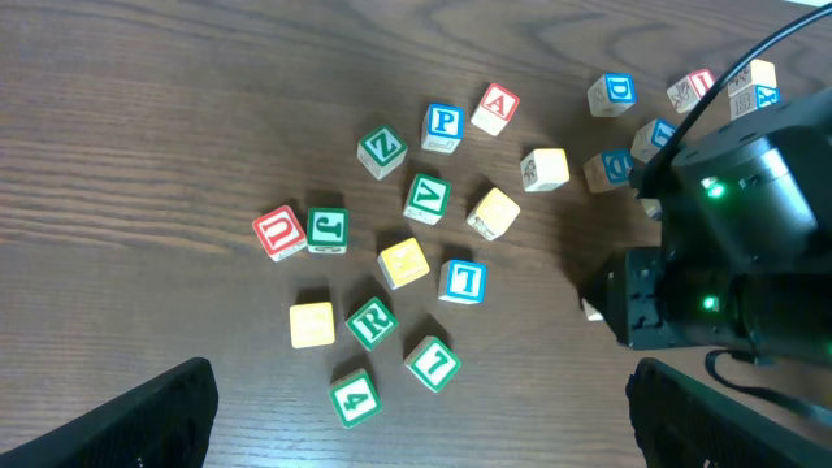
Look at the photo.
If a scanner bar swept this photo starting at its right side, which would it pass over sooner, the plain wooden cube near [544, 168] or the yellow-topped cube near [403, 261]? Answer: the plain wooden cube
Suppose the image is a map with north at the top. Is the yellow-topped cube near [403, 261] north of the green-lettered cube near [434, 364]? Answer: yes
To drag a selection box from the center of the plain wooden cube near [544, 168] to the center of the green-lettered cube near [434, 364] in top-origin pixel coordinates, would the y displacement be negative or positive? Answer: positive
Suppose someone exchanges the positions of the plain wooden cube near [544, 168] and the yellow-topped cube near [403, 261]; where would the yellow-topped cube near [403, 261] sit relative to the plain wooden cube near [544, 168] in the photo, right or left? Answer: right
